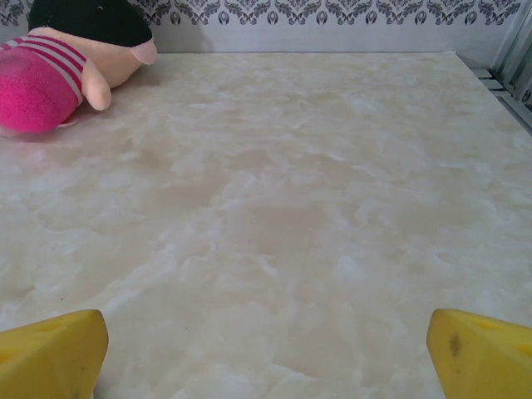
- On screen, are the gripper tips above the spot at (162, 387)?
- Yes.
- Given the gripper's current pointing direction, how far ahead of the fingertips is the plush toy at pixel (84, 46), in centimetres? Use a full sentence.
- Only counting the approach direction, the plush toy at pixel (84, 46) is forward of the fingertip plane by 26.8 centimetres.
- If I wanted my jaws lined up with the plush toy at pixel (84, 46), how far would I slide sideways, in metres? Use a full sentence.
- The horizontal offset in the image from the tool tip to the plush toy at pixel (84, 46) is 0.169 metres to the left.
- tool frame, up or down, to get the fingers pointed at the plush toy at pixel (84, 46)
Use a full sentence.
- In the gripper's frame, the vertical direction toward the plush toy at pixel (84, 46) is up.
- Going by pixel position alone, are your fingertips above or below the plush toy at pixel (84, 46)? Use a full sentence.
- The fingertips appear below the plush toy at pixel (84, 46) in the picture.
